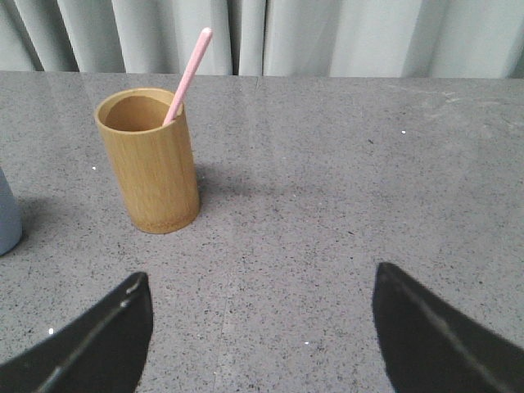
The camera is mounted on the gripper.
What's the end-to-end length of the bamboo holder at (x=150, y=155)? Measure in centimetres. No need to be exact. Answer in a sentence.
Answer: The longest measurement of the bamboo holder at (x=150, y=155) is around 15 centimetres.
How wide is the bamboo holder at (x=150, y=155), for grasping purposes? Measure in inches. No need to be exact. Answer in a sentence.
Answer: The bamboo holder at (x=150, y=155) is roughly 3 inches across.
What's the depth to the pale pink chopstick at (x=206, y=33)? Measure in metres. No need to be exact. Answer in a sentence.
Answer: From where the picture was taken, the pale pink chopstick at (x=206, y=33) is about 0.29 metres away.
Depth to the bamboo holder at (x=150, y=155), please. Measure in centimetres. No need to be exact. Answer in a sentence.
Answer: Measured from the camera, the bamboo holder at (x=150, y=155) is 35 centimetres away.
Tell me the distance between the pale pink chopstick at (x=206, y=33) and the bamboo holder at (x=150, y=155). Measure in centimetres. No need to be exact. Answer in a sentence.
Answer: The actual distance between the pale pink chopstick at (x=206, y=33) and the bamboo holder at (x=150, y=155) is close to 12 centimetres.
